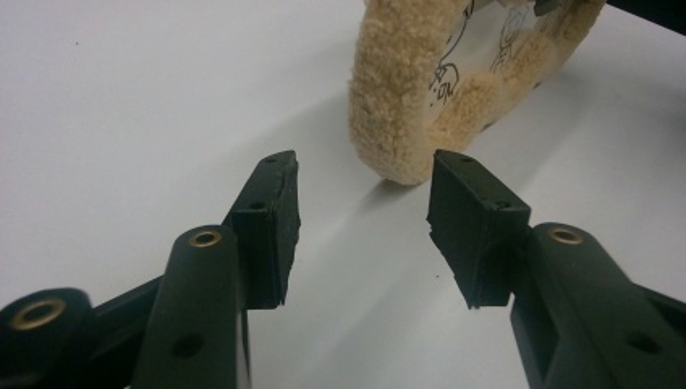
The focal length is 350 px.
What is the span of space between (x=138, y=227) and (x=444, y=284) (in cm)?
15.1

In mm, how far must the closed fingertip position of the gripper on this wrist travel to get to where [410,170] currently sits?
75

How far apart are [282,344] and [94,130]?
16.5 cm

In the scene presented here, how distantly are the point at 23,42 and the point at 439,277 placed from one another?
31.3 cm

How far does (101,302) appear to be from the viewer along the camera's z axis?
0.472 ft

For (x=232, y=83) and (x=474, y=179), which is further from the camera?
(x=232, y=83)

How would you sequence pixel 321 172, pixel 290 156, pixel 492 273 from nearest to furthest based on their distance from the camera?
pixel 492 273, pixel 290 156, pixel 321 172

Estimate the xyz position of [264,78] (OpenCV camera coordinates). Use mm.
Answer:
(-58, -85, 258)

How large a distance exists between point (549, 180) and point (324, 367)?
0.190 meters

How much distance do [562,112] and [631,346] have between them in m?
0.289

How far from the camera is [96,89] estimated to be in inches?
8.78

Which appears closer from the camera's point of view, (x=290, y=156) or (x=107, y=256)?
(x=290, y=156)

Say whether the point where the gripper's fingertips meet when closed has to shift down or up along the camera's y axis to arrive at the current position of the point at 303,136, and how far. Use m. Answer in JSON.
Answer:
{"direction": "up", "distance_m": 0.032}

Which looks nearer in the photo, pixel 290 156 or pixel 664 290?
pixel 290 156

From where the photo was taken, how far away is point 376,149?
0.164 metres

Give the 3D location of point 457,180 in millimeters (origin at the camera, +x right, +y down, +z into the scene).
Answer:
(30, -4, 93)

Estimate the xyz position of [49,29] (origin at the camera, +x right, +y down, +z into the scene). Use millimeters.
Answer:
(-215, -121, 255)

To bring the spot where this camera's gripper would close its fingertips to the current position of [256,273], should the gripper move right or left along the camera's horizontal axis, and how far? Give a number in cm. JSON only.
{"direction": "left", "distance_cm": 2.5}

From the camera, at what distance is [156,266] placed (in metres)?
0.157

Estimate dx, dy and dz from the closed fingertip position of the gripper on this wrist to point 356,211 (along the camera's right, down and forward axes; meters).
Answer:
(0.003, 0.014, 0.086)

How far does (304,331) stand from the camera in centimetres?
14.9

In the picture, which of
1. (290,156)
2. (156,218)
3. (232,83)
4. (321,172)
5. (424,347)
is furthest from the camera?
(232,83)

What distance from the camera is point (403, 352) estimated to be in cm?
15.0

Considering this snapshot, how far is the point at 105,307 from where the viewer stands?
0.068m

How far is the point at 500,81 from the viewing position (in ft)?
0.806

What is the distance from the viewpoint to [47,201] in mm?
169

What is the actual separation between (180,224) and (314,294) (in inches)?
2.94
